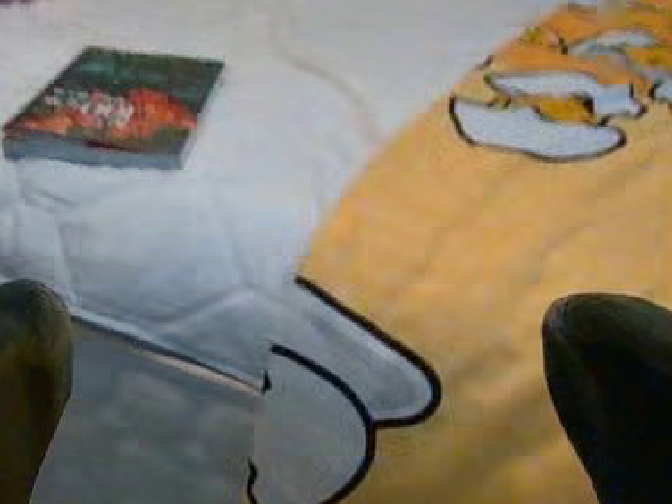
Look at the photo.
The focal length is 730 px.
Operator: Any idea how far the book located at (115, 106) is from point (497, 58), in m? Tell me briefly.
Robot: approx 0.408 meters
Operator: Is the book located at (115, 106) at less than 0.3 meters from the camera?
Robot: No
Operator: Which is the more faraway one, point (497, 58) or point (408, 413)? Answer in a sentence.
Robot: Point (497, 58) is further away.
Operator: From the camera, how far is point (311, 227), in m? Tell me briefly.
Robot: Looks like 0.480 meters.
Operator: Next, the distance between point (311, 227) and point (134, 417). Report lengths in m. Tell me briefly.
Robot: roughly 0.187 meters
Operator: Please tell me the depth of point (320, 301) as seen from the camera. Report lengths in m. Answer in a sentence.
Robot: I'd say 0.446 meters.
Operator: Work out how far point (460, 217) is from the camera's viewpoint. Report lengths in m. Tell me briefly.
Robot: Roughly 0.476 meters from the viewpoint.
